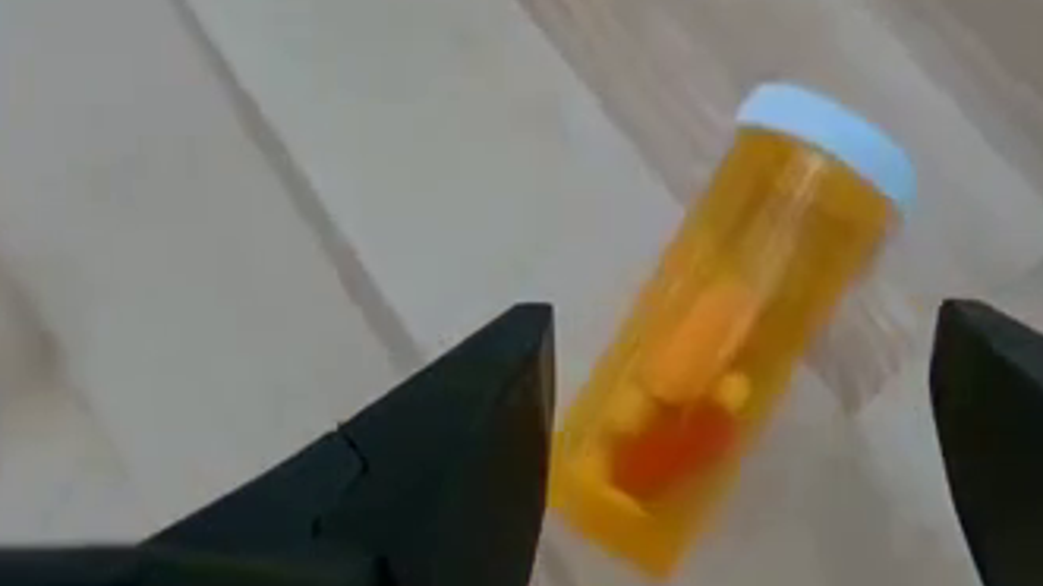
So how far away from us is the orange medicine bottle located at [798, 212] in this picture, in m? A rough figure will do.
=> The depth is 0.13m.
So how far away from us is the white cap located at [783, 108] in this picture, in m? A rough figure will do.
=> The depth is 0.13m.
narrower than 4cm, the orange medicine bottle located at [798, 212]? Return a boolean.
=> True
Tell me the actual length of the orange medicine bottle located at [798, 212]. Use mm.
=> close to 62mm
